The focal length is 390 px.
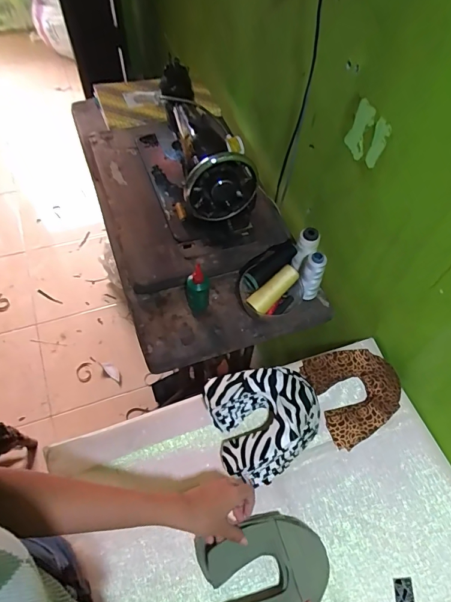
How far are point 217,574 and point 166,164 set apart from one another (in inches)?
33.81

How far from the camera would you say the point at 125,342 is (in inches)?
60.93

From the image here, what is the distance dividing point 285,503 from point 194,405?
217 mm

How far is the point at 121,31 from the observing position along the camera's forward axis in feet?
6.55

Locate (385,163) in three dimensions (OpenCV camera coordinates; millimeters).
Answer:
(253, -214, 628)

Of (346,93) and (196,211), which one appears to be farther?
(196,211)

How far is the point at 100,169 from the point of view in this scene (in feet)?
3.13

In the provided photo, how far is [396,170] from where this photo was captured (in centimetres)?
61.2

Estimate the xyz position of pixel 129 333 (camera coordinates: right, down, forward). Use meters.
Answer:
(-0.380, 0.137, 1.572)

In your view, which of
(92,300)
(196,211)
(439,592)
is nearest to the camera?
(439,592)

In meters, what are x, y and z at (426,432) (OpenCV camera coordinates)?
(0.351, 0.231, 0.651)

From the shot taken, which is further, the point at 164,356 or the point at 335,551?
the point at 164,356

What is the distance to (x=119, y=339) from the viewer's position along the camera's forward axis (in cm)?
155.9

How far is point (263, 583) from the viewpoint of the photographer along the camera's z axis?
520mm

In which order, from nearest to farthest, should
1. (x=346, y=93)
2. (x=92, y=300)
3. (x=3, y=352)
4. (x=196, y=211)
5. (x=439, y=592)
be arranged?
(x=439, y=592) → (x=346, y=93) → (x=196, y=211) → (x=3, y=352) → (x=92, y=300)

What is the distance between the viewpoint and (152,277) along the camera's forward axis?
0.79m

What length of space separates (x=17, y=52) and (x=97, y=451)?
2497 millimetres

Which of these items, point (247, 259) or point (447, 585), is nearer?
point (447, 585)

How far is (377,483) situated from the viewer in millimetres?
603

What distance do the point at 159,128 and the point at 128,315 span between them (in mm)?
781

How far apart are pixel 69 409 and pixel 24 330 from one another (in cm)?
38.3

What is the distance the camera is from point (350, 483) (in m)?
0.60

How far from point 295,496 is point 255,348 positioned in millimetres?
634
